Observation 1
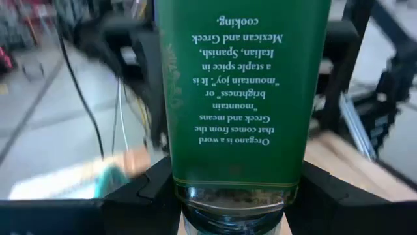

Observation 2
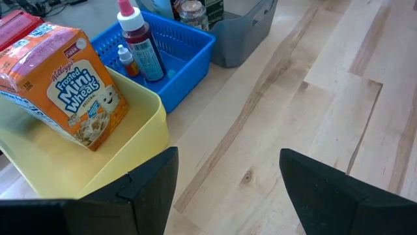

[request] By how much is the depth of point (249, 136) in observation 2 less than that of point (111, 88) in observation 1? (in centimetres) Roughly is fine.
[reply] 262 centimetres
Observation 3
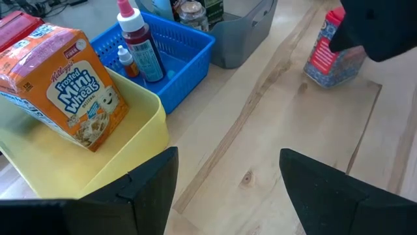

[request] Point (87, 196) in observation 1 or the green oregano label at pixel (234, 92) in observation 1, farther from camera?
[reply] point (87, 196) in observation 1
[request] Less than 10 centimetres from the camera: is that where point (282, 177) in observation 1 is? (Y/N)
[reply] Y
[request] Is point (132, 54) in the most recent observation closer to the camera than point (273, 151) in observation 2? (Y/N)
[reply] N
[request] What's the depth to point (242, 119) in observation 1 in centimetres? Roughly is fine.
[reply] 6 centimetres
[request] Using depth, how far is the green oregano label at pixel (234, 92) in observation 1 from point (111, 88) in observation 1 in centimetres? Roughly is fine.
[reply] 315 centimetres
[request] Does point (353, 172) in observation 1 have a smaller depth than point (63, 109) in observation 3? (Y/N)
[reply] N
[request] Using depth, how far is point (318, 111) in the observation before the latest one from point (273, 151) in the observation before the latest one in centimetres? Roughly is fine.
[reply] 8 centimetres
